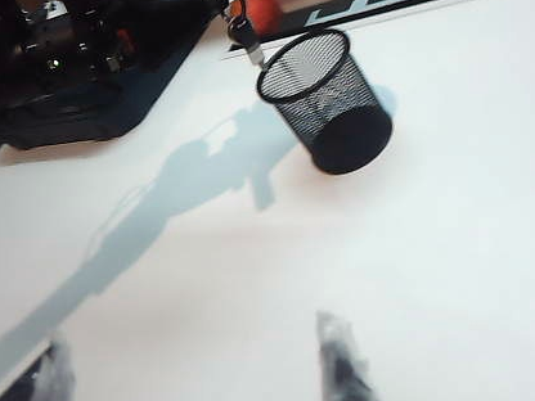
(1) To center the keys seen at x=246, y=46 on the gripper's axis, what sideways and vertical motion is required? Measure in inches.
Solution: Move the gripper 0.1 in left and 4.6 in down.
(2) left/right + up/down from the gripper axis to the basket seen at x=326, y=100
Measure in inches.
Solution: Shift 2.5 in right and 6.0 in down.
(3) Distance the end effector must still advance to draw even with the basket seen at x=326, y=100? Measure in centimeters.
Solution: Estimated 35.7 cm.
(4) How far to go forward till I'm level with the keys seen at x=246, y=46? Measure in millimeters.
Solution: About 384 mm.
